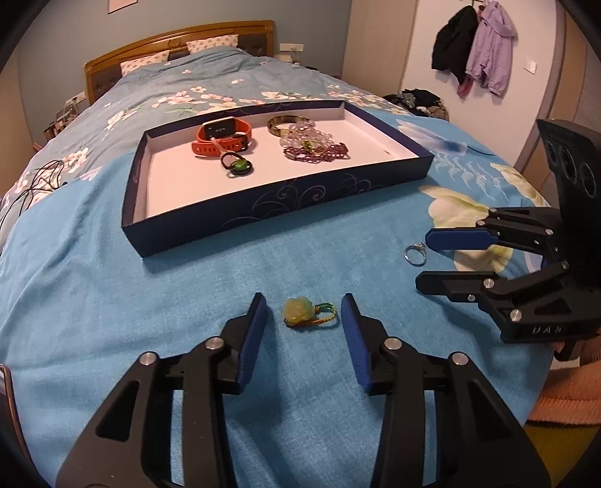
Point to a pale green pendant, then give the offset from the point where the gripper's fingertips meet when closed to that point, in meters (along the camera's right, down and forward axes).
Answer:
[298,310], offset (-0.003, 0.002, -0.010)

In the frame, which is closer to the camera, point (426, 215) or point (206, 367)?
point (206, 367)

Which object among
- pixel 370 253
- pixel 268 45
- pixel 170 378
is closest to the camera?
pixel 170 378

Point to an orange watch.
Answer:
[222, 137]

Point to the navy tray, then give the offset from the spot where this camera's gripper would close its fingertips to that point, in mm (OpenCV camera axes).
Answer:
[286,195], offset (-12, -68, 33)

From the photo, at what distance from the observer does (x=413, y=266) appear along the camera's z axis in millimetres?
156

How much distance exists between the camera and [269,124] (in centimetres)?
26.9

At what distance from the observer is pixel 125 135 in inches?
14.60

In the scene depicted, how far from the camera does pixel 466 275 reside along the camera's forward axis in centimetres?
11.3

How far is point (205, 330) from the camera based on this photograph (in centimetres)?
11.4

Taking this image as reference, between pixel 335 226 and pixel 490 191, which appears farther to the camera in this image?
pixel 490 191

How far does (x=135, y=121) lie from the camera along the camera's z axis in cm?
41.2

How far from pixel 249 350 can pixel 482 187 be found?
0.350m

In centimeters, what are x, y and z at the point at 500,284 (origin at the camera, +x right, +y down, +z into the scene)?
(10.9, 2.4, 9.1)

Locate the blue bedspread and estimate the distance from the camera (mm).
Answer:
(113, 281), 121 mm

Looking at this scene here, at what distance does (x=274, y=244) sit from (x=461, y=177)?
27.7 cm

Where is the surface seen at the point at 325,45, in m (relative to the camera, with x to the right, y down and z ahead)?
(0.236, -2.123, 1.824)

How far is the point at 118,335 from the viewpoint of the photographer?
0.099 m

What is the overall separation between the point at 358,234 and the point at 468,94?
1.768 metres

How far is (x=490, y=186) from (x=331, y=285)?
0.316 metres

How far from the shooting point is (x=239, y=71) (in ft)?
4.060
